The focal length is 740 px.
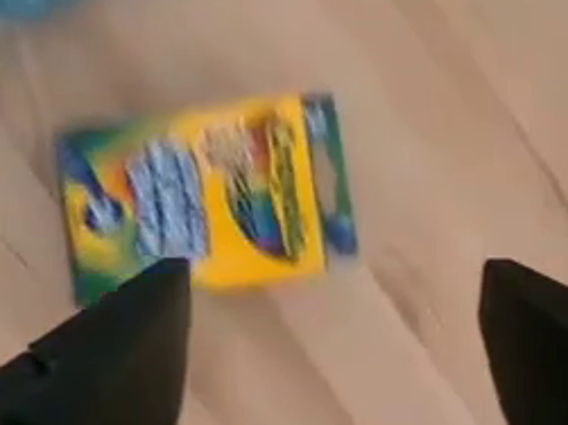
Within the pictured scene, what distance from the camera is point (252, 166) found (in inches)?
11.54

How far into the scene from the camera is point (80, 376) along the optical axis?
6.9 cm

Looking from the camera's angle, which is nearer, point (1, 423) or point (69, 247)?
point (1, 423)

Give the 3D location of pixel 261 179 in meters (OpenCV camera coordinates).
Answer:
(-0.009, -0.013, 0.294)

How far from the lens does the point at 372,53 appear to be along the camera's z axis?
0.319 m

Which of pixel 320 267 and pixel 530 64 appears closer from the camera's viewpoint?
pixel 320 267

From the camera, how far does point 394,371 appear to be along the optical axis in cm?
33.0

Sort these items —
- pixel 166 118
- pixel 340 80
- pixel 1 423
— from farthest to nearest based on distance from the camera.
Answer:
1. pixel 340 80
2. pixel 166 118
3. pixel 1 423

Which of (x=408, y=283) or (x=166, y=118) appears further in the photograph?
(x=408, y=283)

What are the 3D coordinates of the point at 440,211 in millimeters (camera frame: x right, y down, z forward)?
(69, -1, 327)

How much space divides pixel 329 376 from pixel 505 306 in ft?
0.775

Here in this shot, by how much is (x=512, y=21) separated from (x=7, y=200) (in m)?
0.234

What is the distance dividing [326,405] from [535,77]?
0.173 metres

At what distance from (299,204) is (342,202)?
0.028 metres

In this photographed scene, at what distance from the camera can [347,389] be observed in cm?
32.8

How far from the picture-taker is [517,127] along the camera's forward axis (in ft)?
1.078

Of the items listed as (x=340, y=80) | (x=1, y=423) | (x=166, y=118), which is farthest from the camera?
(x=340, y=80)

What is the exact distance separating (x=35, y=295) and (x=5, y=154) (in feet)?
0.198

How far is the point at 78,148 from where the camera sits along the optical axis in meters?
0.296

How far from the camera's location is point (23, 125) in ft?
1.004

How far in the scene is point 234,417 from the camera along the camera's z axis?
32.3cm

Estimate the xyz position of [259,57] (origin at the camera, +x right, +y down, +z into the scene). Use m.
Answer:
(-0.011, -0.067, 0.314)

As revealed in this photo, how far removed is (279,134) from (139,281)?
0.202 meters
